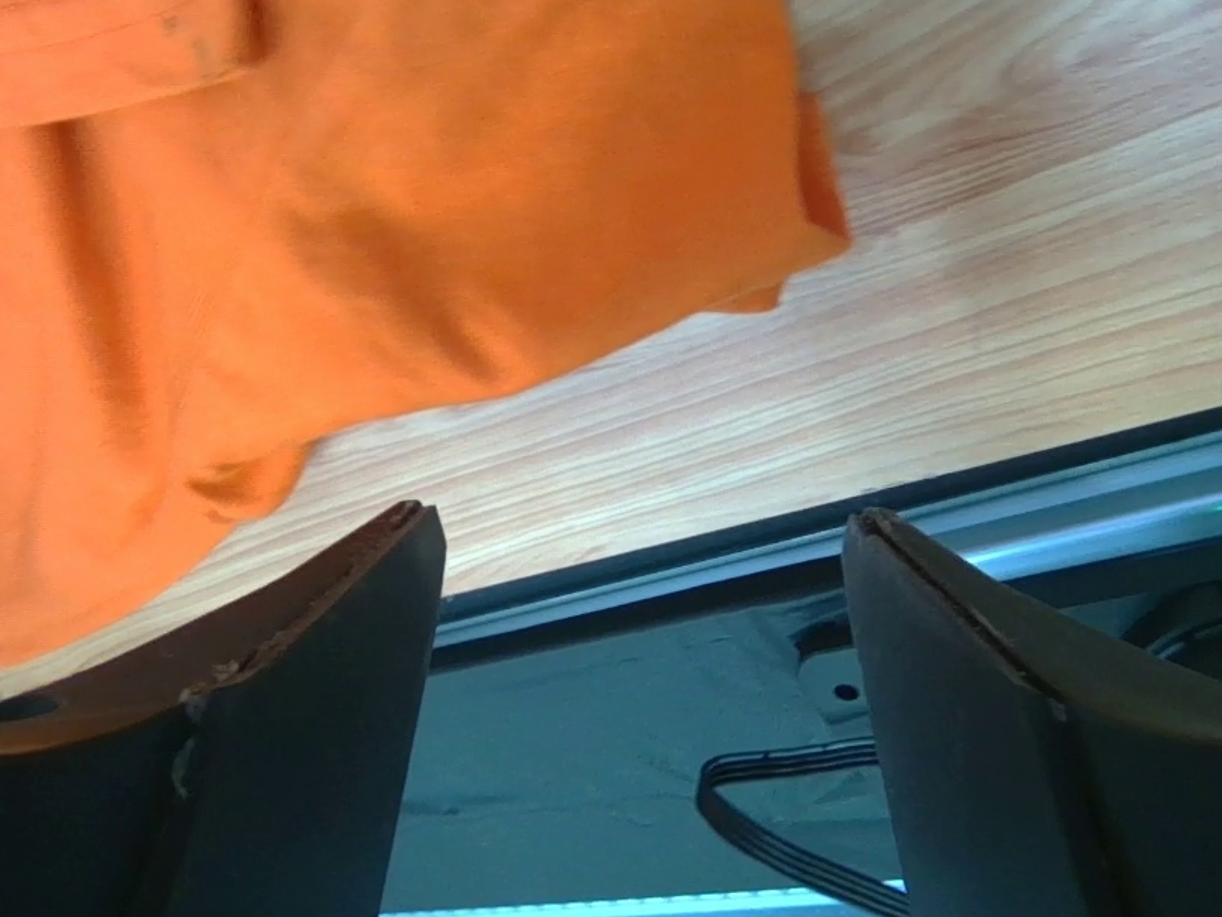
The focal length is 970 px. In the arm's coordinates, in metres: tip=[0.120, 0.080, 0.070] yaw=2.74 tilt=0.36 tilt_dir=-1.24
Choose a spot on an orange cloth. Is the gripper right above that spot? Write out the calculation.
Orange cloth: at (209, 167)
Going straight down, the gripper lands at: (712, 331)
Gap right in the image ~ -0.093 m
Gap up in the image ~ 0.034 m
Image right, in the arm's axes = (cos(yaw), sin(yaw)) = (cos(2.74), sin(2.74)) = (-0.920, 0.391)
Image up, in the arm's axes = (-sin(yaw), cos(yaw)) = (-0.391, -0.920)
Move = gap right * image right + gap up * image up = -0.093 * (-0.920, 0.391) + 0.034 * (-0.391, -0.920) = (0.072, -0.068) m
New position = tip + move = (0.120, 0.080) + (0.072, -0.068) = (0.192, 0.012) m
Distance to move = sqrt(0.072**2 + (-0.068)**2) = 0.099 m
Lined up (within 0.02 m)? 0.099 >= 0.02, so no
